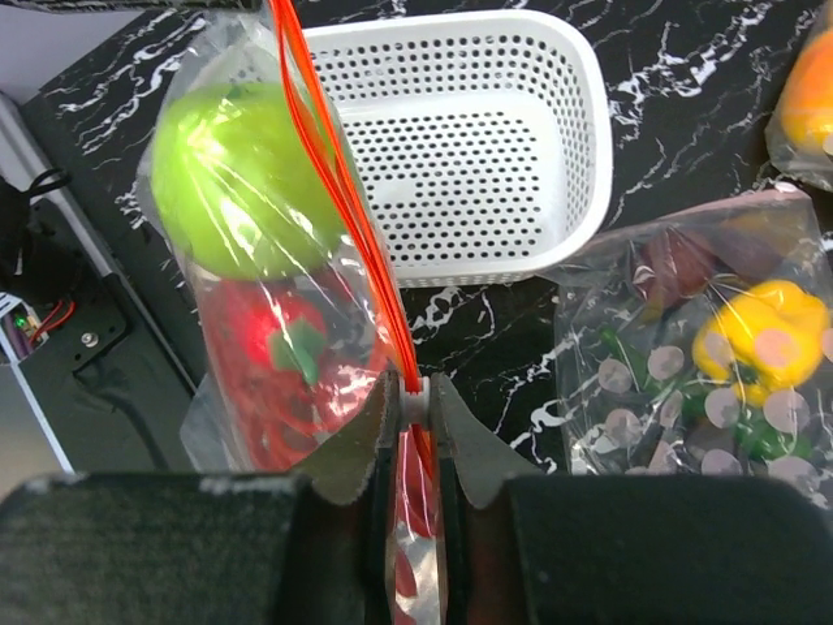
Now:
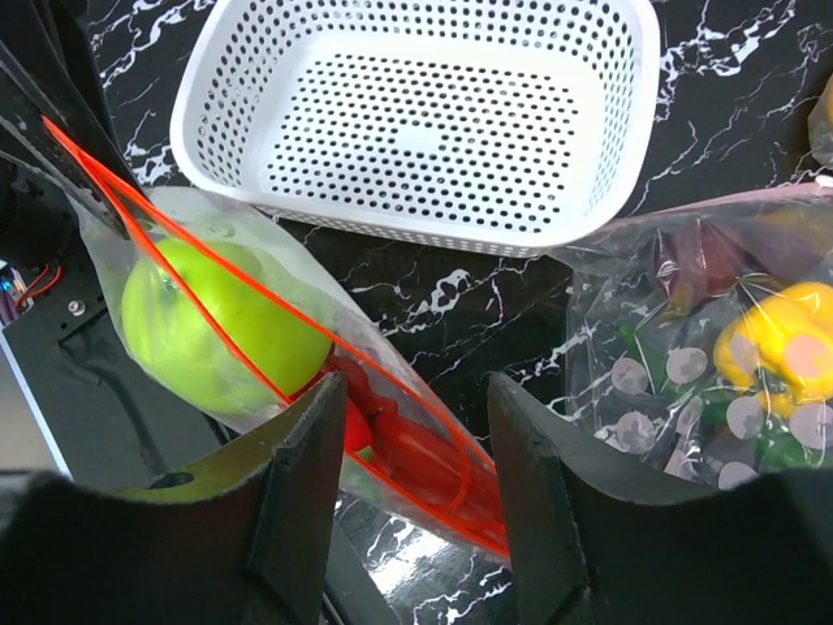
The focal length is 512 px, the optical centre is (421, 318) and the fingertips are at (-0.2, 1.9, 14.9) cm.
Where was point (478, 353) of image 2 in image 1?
[473, 363]
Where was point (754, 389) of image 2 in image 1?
[729, 381]
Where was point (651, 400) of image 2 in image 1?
[636, 397]
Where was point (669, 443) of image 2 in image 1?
[655, 436]
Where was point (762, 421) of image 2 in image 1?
[738, 410]
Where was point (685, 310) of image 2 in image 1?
[660, 312]
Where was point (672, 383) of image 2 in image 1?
[653, 380]
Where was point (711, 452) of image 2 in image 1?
[693, 442]
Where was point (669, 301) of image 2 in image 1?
[647, 305]
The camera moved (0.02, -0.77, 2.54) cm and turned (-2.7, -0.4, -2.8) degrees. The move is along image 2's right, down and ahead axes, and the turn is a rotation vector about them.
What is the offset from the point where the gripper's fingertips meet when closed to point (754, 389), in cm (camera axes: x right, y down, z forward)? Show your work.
Match in image 1: (729, 381)
Lens distortion: small
Without the rotation = (729, 381) rotated by (2.7, 0.4, 2.8) degrees = (729, 372)
Shift in x = 729 − 754 = -25 px
Pixels from centre = 729 − 421 = 308 px
Depth = (focal length × move right − pixels from centre × move ahead) ÷ shift = (512 × 0.02 − 308 × 2.54) ÷ (-25) = (10.24 − 782.32) ÷ (-25) = -772.08 ÷ (-25) = 30.9 cm
Right of the camera ≈ 20.4 cm
Down from the camera ≈ 4.4 cm
From the fingertips = (right, down, depth) − fingertips = (20.4, 4.4, 30.9) − (-0.2, 1.9, 14.9) = (20.6, 2.5, 16.0) cm
Would the fingertips close on that exact spot? no
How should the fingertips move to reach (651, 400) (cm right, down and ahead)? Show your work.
Match in image 1: (636, 397)
Lens distortion: small
Without the rotation = (636, 397) rotated by (2.7, 0.4, 2.8) degrees = (635, 383)
Shift in y = 383 − 400 = -17 px
Pixels from centre = 383 − 318 = 65 px
Depth = (focal length × move down − pixels from centre × move ahead) ÷ shift = (512 × (-0.77) − 65 × 2.54) ÷ (-17) = (-394.24 − 165.1) ÷ (-17) = -559.34 ÷ (-17) = 32.9 cm
Right of the camera = (x − centre x) × depth ÷ focal length = (651 − 421) × 32.9 ÷ 512 = 14.8 cm
Down from the camera = (y − centre y) × depth ÷ focal length = (400 − 318) × 32.9 ÷ 512 = 5.3 cm
From the fingertips = (right, down, depth) − fingertips = (14.8, 5.3, 32.9) − (-0.2, 1.9, 14.9) = (15.0, 3.4, 18.0) cm
Would the fingertips close on that exact spot? no
